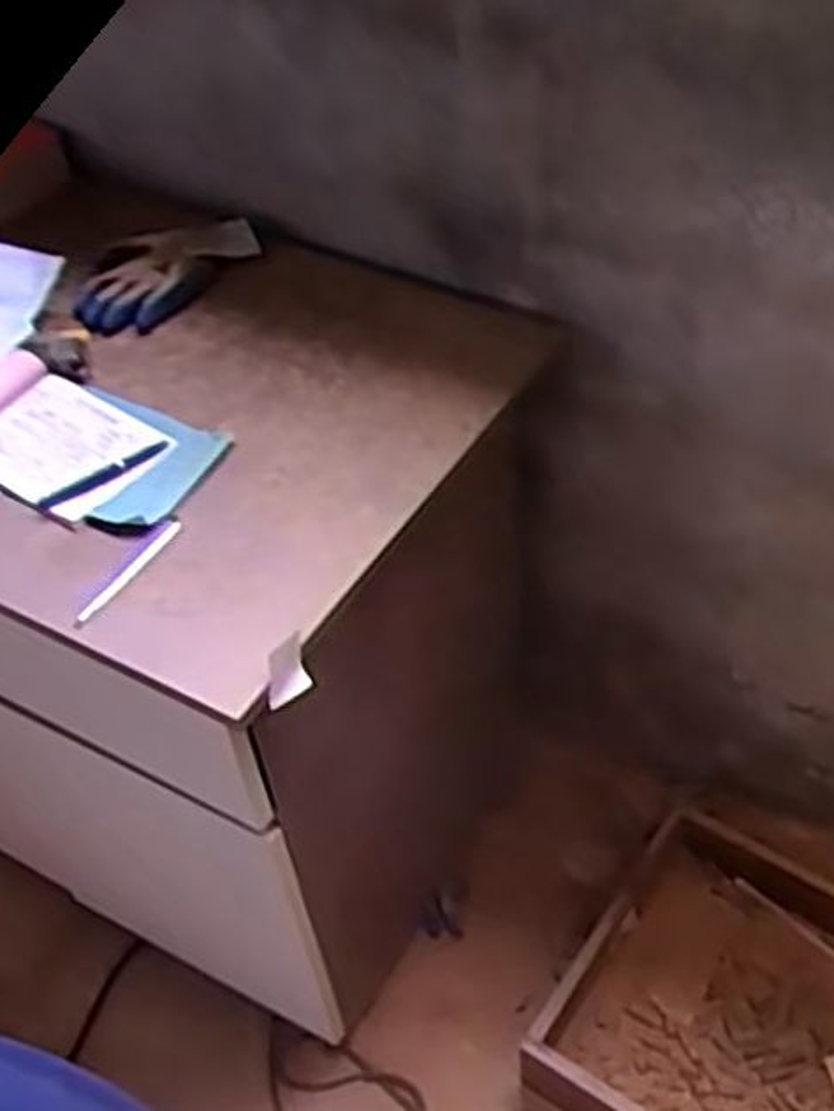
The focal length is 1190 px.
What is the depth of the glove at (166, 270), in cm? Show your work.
Edge pixels: (85, 330), (244, 219)
Real size ≈ 20.7 cm
Size in pixels = √((244 - 85)² + (330 - 219)²) = 194 px
Depth = focal length × real size / size in pixels = 1190 × 20.7 / 194 = 127.0 cm
